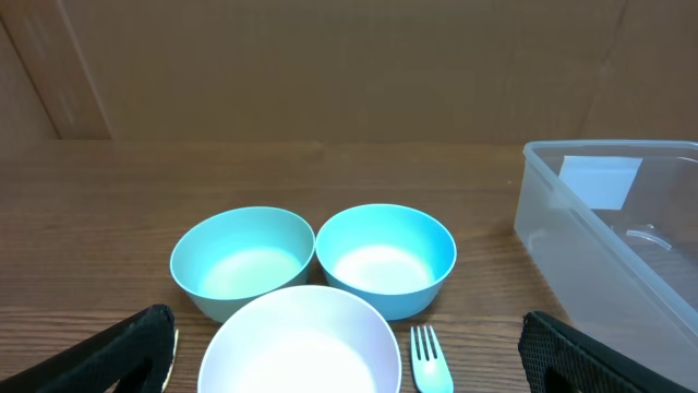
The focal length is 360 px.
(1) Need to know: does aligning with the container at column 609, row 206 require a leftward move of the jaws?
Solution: no
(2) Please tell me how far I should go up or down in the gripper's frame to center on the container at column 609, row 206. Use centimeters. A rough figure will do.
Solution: down 11 centimeters
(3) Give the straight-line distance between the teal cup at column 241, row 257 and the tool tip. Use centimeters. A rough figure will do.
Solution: around 28 centimeters
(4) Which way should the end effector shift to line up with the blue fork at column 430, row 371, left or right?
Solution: right
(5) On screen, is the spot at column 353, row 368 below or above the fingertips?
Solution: below
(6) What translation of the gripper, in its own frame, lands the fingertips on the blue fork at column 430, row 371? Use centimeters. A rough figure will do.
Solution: right 6 centimeters, down 15 centimeters, forward 10 centimeters
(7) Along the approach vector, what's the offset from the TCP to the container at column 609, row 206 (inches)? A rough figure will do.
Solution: around 11 inches
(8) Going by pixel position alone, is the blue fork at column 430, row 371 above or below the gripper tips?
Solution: below
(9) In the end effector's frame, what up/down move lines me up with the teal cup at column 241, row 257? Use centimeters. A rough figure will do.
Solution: down 14 centimeters
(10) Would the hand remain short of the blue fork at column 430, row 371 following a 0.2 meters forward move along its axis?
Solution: no
